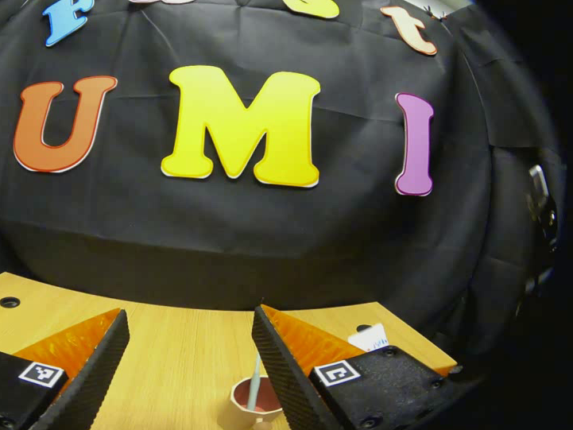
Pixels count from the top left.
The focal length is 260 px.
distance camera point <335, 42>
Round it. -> About 61cm.
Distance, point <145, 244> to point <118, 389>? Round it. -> About 35cm.
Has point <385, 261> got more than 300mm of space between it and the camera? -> Yes.
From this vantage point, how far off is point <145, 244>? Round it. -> About 48cm.
